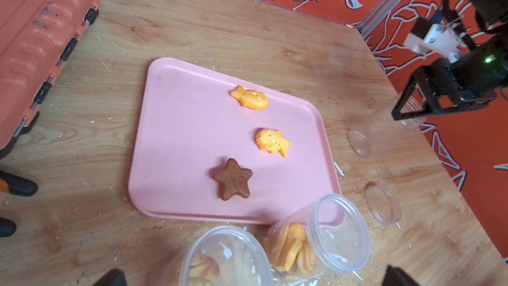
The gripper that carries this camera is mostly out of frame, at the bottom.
Input: How far ahead of the fingertips is the tray @ (196, 128), measured along the gripper's pointing direction in centimeters? Round it. Number only.
Output: 26
Input: How far do the fingertips need to slide left or right to match up with the tray @ (196, 128) in centimeters? Round it.
Output: 8 to the left
